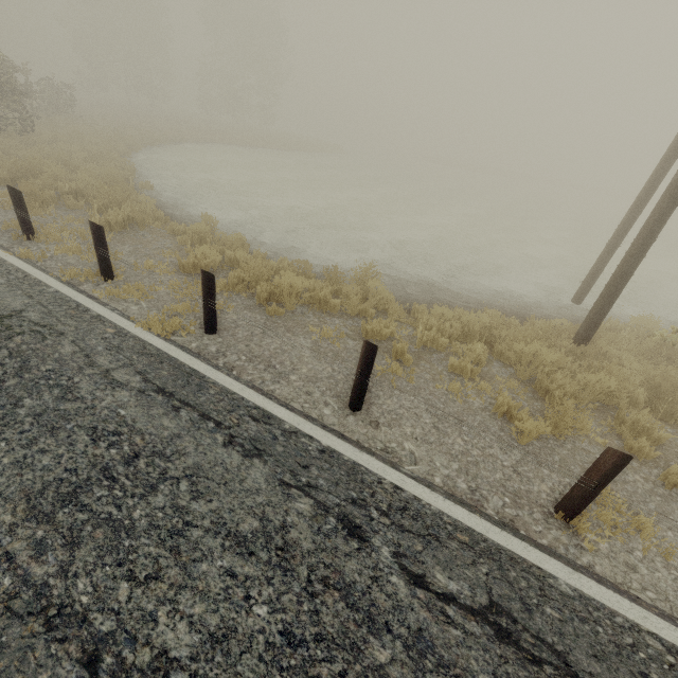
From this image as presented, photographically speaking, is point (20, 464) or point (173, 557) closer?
point (173, 557)

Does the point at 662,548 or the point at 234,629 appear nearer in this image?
the point at 234,629

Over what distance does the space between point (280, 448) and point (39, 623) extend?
6.42ft

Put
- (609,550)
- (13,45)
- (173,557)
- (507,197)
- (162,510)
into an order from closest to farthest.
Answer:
(173,557) → (162,510) → (609,550) → (507,197) → (13,45)

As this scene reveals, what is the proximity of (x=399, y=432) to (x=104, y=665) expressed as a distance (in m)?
3.13

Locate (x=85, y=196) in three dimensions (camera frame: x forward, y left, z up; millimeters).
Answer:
(9766, 7309, 4105)

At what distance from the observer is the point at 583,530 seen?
11.2 feet

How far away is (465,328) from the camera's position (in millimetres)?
6578

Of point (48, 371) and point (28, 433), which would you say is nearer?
point (28, 433)

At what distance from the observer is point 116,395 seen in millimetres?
3666

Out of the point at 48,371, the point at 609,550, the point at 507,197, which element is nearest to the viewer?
the point at 609,550

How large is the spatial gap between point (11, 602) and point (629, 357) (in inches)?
347

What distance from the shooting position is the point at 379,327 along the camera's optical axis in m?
5.80

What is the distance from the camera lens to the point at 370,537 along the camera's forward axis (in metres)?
2.84

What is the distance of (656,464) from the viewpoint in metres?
4.43

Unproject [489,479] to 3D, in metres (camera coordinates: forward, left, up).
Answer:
(3.80, -1.69, -1.57)

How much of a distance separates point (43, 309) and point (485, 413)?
6.38 metres

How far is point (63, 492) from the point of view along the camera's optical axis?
107 inches

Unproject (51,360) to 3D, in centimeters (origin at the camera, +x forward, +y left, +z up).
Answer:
(394, 334, -25)

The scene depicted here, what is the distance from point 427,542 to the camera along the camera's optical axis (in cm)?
290
